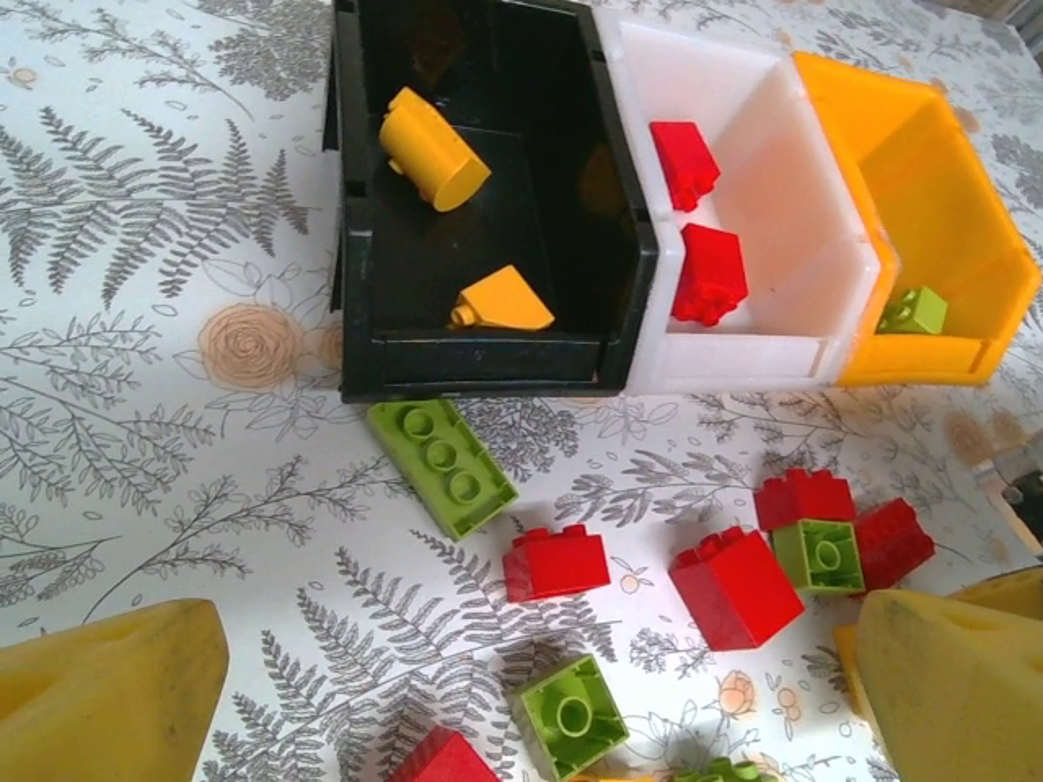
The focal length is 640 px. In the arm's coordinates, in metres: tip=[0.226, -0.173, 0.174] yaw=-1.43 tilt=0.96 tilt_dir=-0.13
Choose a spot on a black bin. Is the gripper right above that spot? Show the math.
Black bin: at (491, 364)
Spot straight below the gripper: (380, 671)
Gap right in the picture ≈ 0.028 m
Gap up in the picture ≈ 0.111 m
Picture right, in the arm's axes = (cos(yaw), sin(yaw)) = (cos(-1.43), sin(-1.43)) = (0.140, -0.990)
Picture up, in the arm's axes = (-sin(yaw), cos(yaw)) = (0.990, 0.140)
Move = gap right * picture right + gap up * picture up = 0.028 * (0.140, -0.990) + 0.111 * (0.990, 0.140) = (0.114, -0.012) m
New position = tip + move = (0.226, -0.173) + (0.114, -0.012) = (0.340, -0.185) m
Length of the move = sqrt(0.114^2 + (-0.012)^2) = 0.115 m
Lined up (within 0.02 m)? 0.115 >= 0.02, so no
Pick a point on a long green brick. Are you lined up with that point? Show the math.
Long green brick: at (442, 465)
Spot straight below the gripper: (380, 671)
Gap right in the picture ≈ 0.016 m
Gap up in the picture ≈ 0.078 m
Picture right, in the arm's axes = (cos(yaw), sin(yaw)) = (cos(-1.43), sin(-1.43)) = (0.140, -0.990)
Picture up, in the arm's axes = (-sin(yaw), cos(yaw)) = (0.990, 0.140)
Move = gap right * picture right + gap up * picture up = 0.016 * (0.140, -0.990) + 0.078 * (0.990, 0.140) = (0.079, -0.005) m
New position = tip + move = (0.226, -0.173) + (0.079, -0.005) = (0.305, -0.178) m
Length of the move = sqrt(0.079^2 + (-0.005)^2) = 0.079 m
Lined up (within 0.02 m)? 0.079 >= 0.02, so no
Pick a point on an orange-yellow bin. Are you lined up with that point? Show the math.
Orange-yellow bin: at (978, 245)
Spot straight below the gripper: (380, 671)
Gap right in the picture ≈ 0.307 m
Gap up in the picture ≈ 0.222 m
Picture right, in the arm's axes = (cos(yaw), sin(yaw)) = (cos(-1.43), sin(-1.43)) = (0.140, -0.990)
Picture up, in the arm's axes = (-sin(yaw), cos(yaw)) = (0.990, 0.140)
Move = gap right * picture right + gap up * picture up = 0.307 * (0.140, -0.990) + 0.222 * (0.990, 0.140) = (0.263, -0.273) m
New position = tip + move = (0.226, -0.173) + (0.263, -0.273) = (0.489, -0.446) m
Length of the move = sqrt(0.263^2 + (-0.273)^2) = 0.379 m
Lined up (within 0.02 m)? 0.379 >= 0.02, so no
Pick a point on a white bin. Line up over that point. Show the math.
White bin: at (734, 357)
Spot straight below the gripper: (380, 671)
Gap right in the picture ≈ 0.143 m
Gap up in the picture ≈ 0.132 m
Picture right, in the arm's axes = (cos(yaw), sin(yaw)) = (cos(-1.43), sin(-1.43)) = (0.140, -0.990)
Picture up, in the arm's axes = (-sin(yaw), cos(yaw)) = (0.990, 0.140)
Move = gap right * picture right + gap up * picture up = 0.143 * (0.140, -0.990) + 0.132 * (0.990, 0.140) = (0.151, -0.123) m
New position = tip + move = (0.226, -0.173) + (0.151, -0.123) = (0.377, -0.296) m
Length of the move = sqrt(0.151^2 + (-0.123)^2) = 0.195 m
Lined up already (within 0.02 m)? 0.195 >= 0.02, so no
